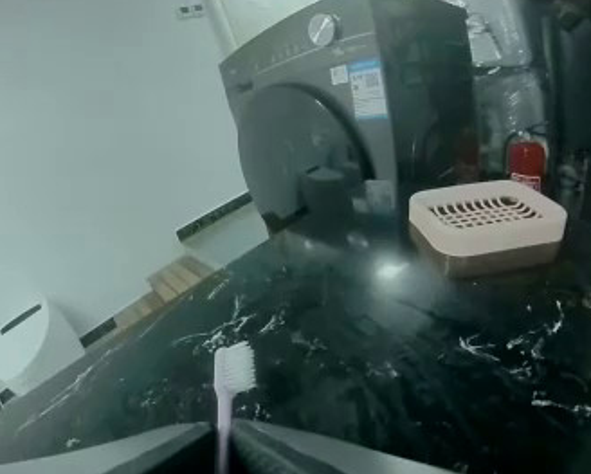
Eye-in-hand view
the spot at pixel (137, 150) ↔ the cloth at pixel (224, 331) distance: Not found
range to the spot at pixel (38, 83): 40.3 in
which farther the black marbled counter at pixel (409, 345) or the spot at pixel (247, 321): The spot at pixel (247, 321)
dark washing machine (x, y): (346, 101)
